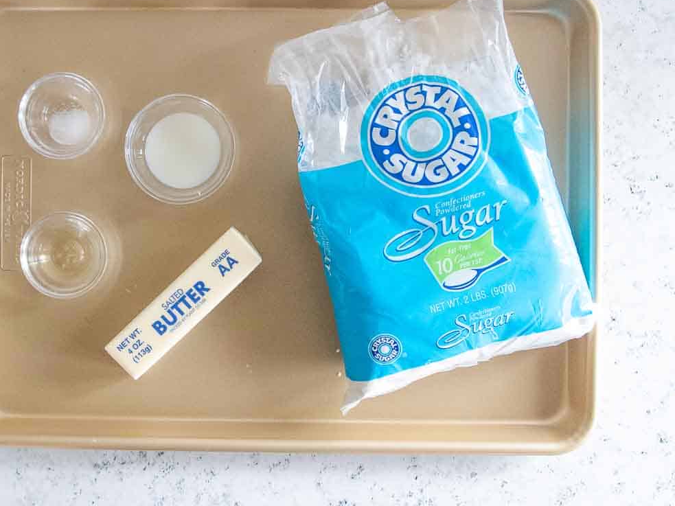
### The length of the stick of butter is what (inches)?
4.7 inches.

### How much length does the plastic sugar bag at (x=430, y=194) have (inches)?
9.3 inches.

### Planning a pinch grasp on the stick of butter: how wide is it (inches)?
1.2 inches.

